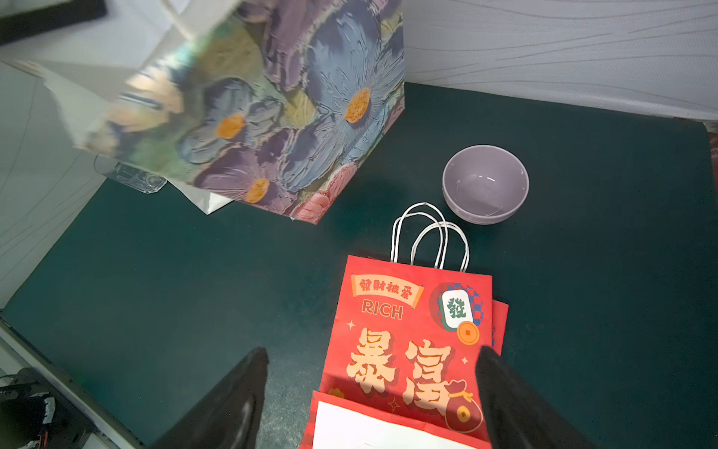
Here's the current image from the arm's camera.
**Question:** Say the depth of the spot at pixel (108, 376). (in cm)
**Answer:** 41.2 centimetres.

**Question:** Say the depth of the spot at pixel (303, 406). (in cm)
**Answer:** 34.7 centimetres.

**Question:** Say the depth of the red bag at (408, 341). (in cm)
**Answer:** 34.7 centimetres.

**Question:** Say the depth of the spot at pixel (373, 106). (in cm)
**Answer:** 31.2 centimetres.

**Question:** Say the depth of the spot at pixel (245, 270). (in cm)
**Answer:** 44.6 centimetres.

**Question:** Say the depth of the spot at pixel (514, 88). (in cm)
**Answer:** 49.5 centimetres.

